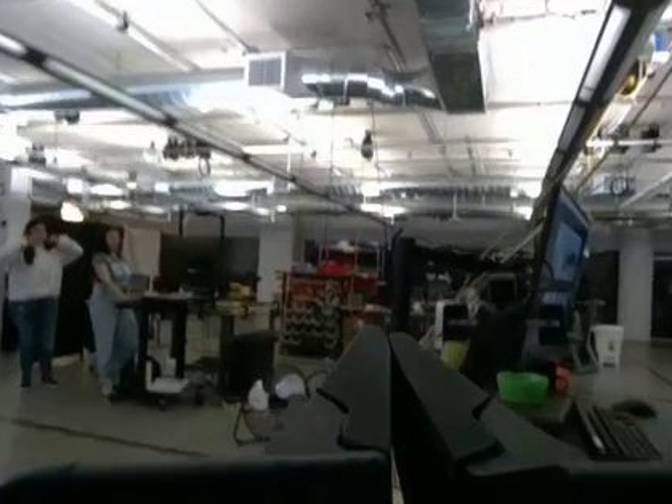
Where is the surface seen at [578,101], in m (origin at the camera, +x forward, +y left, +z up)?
(2.982, -1.400, 0.866)

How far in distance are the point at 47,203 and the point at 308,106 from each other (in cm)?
266.5

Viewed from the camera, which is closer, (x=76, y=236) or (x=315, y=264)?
(x=76, y=236)

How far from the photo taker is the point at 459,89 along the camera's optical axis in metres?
3.45

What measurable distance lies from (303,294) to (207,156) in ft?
5.12

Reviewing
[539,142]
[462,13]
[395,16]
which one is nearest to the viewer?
[462,13]

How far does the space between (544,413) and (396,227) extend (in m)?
3.64

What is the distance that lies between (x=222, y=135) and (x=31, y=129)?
5.725 ft

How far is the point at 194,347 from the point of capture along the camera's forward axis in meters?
4.50

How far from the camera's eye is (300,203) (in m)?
4.83

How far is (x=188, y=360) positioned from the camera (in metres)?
4.34

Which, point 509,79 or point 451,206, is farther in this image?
point 451,206

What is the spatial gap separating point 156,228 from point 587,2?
3846 mm

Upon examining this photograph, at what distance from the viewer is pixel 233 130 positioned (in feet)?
15.42

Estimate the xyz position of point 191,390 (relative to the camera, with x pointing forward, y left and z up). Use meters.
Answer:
(3.857, 1.072, -1.033)

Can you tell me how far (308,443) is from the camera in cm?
6.1

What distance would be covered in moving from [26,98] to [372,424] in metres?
4.88

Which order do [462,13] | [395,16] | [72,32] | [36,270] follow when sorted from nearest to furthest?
[462,13] < [395,16] < [72,32] < [36,270]

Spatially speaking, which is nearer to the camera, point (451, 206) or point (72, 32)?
point (72, 32)

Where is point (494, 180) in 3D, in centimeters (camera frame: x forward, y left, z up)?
(473.0, -145.0, 64.9)

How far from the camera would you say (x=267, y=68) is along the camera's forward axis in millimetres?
3629

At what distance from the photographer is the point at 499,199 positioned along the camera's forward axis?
15.581 feet

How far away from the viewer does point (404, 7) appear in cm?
304.4
